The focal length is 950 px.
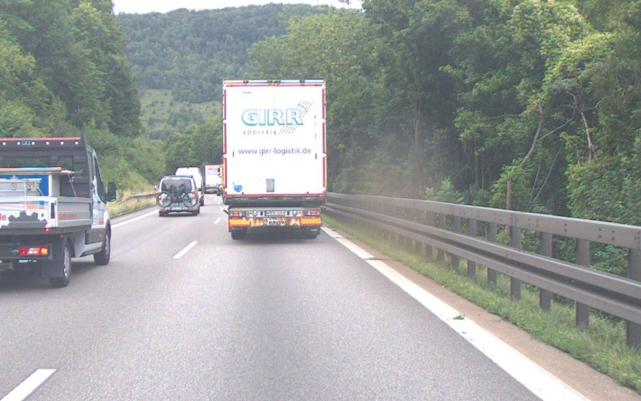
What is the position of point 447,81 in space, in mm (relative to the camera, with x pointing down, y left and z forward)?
(-4836, -5369, 40597)

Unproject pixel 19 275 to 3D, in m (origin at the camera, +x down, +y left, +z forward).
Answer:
(0.93, 3.91, 12.27)

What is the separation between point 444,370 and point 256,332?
2569 millimetres

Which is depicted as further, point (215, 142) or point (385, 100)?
point (385, 100)

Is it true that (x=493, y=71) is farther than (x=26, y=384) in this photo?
Yes

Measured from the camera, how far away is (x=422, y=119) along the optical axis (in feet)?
138

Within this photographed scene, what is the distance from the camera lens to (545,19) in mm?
29842

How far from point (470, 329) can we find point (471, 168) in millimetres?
32577

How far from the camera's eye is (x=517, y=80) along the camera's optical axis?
31.7m

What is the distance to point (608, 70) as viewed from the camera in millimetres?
27088

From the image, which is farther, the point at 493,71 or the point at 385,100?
the point at 385,100

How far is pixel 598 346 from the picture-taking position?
873 cm

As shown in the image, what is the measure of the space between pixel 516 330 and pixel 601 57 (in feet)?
62.2

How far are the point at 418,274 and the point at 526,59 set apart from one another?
1544 cm

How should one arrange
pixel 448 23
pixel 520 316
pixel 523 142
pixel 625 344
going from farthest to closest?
pixel 448 23
pixel 523 142
pixel 520 316
pixel 625 344

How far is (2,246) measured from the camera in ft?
40.1

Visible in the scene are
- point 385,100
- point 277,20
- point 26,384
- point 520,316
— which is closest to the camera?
point 26,384

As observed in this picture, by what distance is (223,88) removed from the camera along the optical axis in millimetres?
22413

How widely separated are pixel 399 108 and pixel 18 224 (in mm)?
40404

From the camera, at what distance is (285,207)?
87.4 ft

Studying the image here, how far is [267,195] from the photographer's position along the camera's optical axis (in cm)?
2299

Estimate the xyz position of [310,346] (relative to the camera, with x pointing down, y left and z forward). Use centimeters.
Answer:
(133, 10, 913)

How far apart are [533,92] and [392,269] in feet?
48.3
